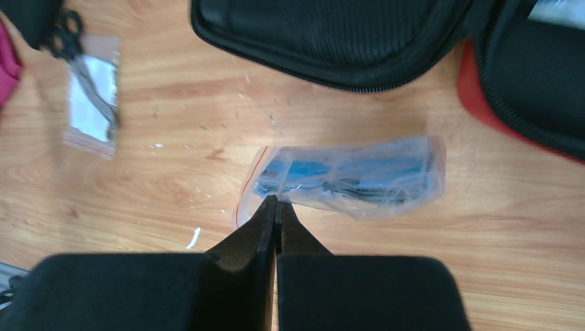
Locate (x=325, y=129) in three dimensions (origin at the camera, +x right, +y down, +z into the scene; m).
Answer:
(0.028, -0.028, 0.239)

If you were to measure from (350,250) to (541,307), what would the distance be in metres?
0.132

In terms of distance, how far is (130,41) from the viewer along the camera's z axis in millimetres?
305

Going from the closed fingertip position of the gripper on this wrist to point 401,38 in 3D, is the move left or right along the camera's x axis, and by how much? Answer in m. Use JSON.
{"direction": "right", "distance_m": 0.054}

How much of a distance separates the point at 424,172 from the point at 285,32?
0.132 m

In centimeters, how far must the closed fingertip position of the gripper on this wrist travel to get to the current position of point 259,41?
11.1

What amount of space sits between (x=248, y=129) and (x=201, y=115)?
53 millimetres

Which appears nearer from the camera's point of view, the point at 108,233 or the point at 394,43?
the point at 394,43

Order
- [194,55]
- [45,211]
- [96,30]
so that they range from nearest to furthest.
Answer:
1. [194,55]
2. [96,30]
3. [45,211]

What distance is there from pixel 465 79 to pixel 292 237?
164mm

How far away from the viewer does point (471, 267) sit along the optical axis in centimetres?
21.4

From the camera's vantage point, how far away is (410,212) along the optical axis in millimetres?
224

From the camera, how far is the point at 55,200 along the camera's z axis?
0.414 m

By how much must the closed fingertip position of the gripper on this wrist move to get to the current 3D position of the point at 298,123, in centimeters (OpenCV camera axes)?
(1.3, -5.3, 9.9)

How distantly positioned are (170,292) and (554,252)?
250 millimetres

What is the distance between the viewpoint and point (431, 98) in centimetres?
20.4

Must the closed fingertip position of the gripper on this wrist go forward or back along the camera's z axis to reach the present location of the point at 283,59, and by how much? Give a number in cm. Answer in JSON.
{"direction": "forward", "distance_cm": 2.6}

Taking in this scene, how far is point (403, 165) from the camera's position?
0.209 m

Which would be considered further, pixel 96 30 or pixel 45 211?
pixel 45 211

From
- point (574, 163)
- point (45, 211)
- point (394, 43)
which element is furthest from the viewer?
point (45, 211)

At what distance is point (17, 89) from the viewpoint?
1.314 feet

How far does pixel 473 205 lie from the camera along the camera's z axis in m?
0.206

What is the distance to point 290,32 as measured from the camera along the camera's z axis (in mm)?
173

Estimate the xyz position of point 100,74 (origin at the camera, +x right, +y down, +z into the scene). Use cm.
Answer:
(-21.0, -10.0, 32.6)

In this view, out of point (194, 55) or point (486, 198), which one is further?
point (194, 55)

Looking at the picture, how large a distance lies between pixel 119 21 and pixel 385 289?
37.1 cm

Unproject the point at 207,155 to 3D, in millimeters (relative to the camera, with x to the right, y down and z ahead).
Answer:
(-80, -8, 291)
